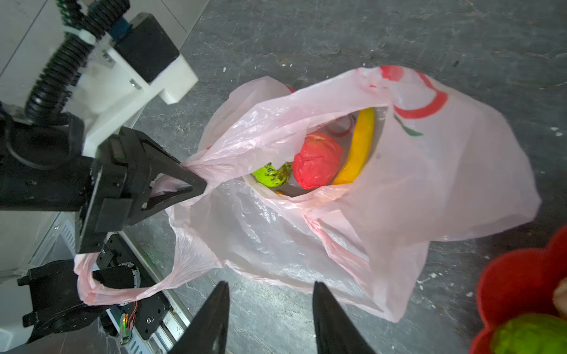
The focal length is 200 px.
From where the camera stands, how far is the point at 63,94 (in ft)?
0.380

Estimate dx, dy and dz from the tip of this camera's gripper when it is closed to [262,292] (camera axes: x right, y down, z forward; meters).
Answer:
(-0.013, 0.118, 0.214)

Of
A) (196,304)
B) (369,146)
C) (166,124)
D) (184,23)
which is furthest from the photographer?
(184,23)

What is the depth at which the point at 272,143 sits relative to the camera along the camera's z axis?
20.1cm

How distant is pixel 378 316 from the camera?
24.8 cm

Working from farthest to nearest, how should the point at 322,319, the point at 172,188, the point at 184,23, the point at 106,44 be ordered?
the point at 184,23 → the point at 172,188 → the point at 106,44 → the point at 322,319

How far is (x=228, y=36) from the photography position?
1.417 feet

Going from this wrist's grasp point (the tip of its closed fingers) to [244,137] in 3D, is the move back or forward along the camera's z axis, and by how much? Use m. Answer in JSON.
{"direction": "forward", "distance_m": 0.100}

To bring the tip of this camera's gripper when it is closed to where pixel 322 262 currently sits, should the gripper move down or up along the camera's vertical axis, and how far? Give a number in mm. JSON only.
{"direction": "down", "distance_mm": 61}

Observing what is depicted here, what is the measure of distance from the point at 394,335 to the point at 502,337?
97mm

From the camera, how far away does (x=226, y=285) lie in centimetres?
9.0

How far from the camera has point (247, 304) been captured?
1.026ft

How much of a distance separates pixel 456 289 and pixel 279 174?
0.821 ft

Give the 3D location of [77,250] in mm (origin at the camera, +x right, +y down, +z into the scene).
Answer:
(-132, 47, 135)

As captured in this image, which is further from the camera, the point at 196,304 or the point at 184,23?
the point at 184,23

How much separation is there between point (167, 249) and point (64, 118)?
0.313 m

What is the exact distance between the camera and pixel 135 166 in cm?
13.7

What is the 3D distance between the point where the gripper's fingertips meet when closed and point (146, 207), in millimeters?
145

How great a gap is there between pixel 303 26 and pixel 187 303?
20.31 inches

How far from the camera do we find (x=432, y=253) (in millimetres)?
250

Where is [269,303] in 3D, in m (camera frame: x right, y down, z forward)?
(-0.002, 0.181, 0.302)

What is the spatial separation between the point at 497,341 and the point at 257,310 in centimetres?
27.1

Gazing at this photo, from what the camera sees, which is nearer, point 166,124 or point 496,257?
point 496,257

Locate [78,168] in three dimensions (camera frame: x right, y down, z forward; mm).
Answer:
(-129, -5, 133)

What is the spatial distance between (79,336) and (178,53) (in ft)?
1.900

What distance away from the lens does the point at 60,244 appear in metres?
0.484

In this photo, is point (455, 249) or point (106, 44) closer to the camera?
point (106, 44)
